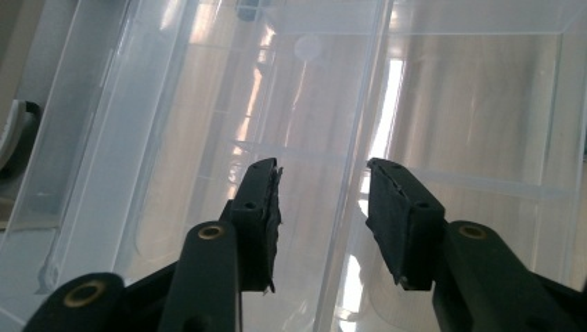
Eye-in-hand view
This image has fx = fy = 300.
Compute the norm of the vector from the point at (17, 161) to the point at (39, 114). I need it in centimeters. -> The distance is about 24.8 centimeters.
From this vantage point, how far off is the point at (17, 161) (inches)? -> Somewhere near 55.8 inches.
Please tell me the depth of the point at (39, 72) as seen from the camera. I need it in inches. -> Somewhere near 58.3 inches.
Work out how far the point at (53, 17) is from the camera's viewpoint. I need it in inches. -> 59.9 inches.
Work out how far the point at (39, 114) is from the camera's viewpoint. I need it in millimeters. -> Its depth is about 1419 millimeters.
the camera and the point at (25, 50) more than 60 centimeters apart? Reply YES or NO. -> YES
